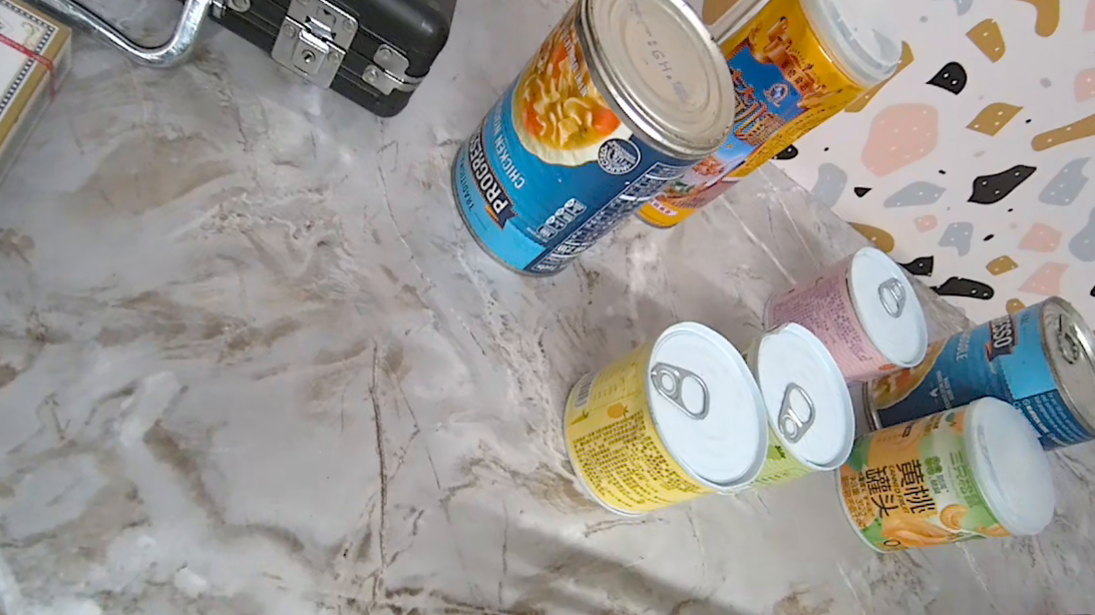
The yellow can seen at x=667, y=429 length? 9.5 centimetres
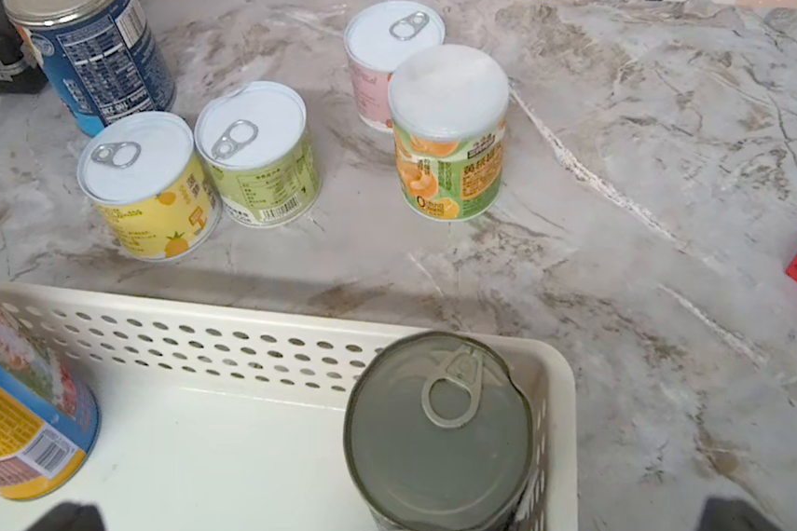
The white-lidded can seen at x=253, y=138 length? 9.4 centimetres
